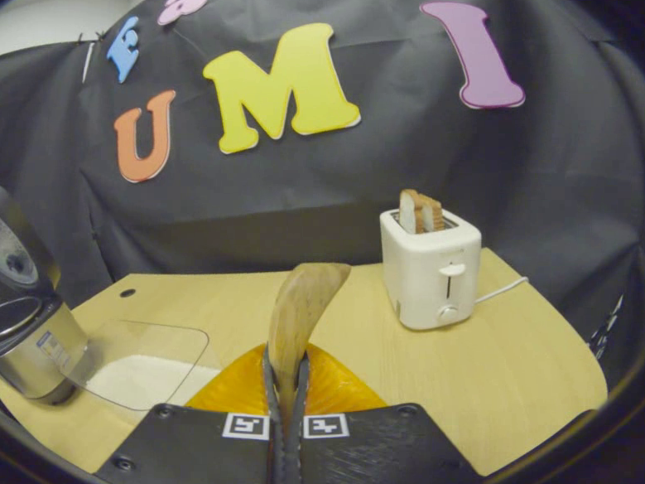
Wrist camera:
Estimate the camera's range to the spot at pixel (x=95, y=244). Around 90.3 centimetres.
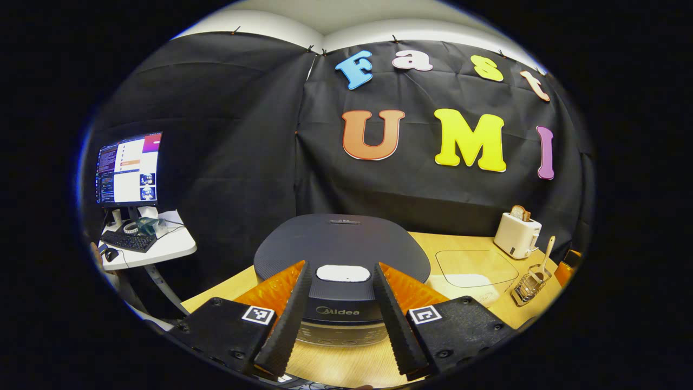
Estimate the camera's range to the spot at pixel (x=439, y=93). Around 56.2 centimetres.
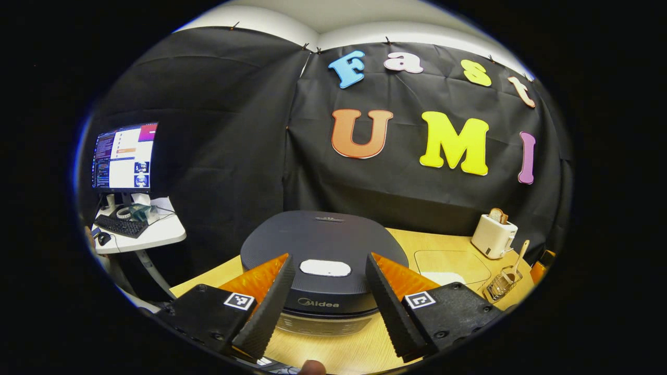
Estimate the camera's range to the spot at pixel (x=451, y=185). Around 56.9 centimetres.
